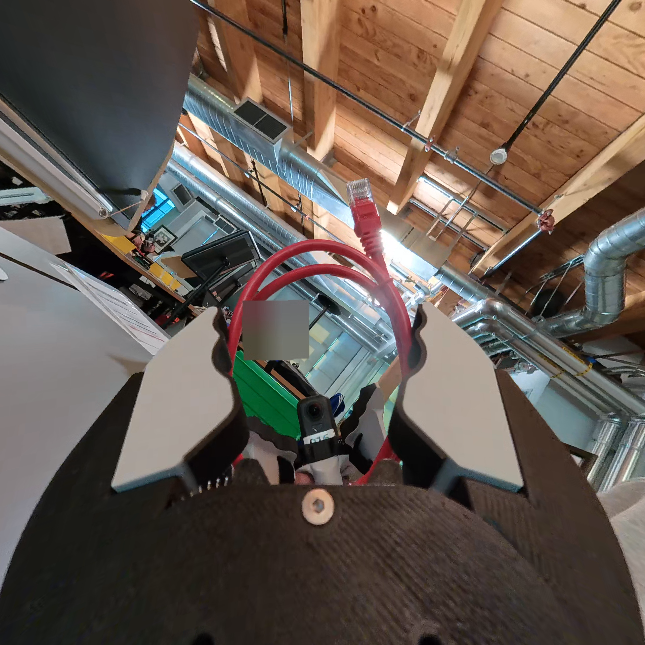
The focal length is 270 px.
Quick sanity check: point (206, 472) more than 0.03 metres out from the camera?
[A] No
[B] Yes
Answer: [B]
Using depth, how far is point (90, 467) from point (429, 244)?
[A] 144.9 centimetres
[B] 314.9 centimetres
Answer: [B]
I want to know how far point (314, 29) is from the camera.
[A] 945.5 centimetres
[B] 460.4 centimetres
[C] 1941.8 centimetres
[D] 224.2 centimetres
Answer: [D]
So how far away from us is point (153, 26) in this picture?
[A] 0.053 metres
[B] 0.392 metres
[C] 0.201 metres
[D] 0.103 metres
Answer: [B]
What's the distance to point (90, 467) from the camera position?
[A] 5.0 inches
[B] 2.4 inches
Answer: [B]
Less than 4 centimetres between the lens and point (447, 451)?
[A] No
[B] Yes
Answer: [A]
